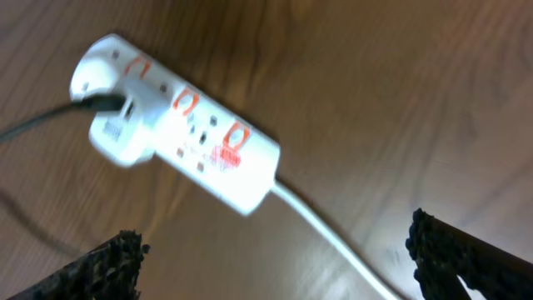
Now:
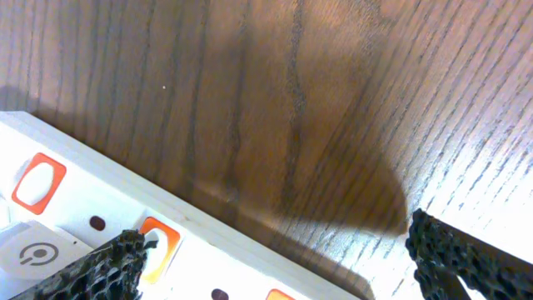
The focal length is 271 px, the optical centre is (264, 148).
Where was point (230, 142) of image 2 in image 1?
[226, 65]
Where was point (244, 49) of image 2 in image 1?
[238, 26]
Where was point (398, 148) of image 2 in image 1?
[296, 73]
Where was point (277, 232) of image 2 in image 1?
[242, 108]
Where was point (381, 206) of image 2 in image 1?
[287, 98]
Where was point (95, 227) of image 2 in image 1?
[162, 90]
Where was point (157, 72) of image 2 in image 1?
[197, 31]
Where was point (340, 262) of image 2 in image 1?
[268, 124]
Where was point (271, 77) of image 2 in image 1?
[247, 39]
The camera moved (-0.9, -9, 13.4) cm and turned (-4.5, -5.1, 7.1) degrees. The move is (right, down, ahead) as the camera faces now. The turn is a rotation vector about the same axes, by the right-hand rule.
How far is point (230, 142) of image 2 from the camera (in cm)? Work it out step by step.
In image 1: (226, 65)
Lens distortion: small
Without the rotation = (226, 65) rotated by (4.5, 5.1, -7.1) degrees = (238, 46)
Parallax in y = 46 − 142 = -96 px
Pixels from centre = 46 − 148 = -102 px
Depth = (focal length × move down − pixels from centre × move ahead) / parallax = (271 × (-9) − (-102) × 13.4) / (-96) = (-2439 − (-1366.8)) / (-96) = -1072.2 / (-96) = 11.2 cm
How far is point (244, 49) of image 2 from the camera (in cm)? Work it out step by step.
In image 1: (238, 26)
Lens distortion: small
Without the rotation = (238, 26) rotated by (4.5, 5.1, -7.1) degrees = (245, 3)
Parallax in y = 3 − 49 = -46 px
Pixels from centre = 3 − 148 = -145 px
Depth = (focal length × move down − pixels from centre × move ahead) / parallax = (271 × (-9) − (-145) × 13.4) / (-46) = (-2439 − (-1943)) / (-46) = -496 / (-46) = 10.8 cm
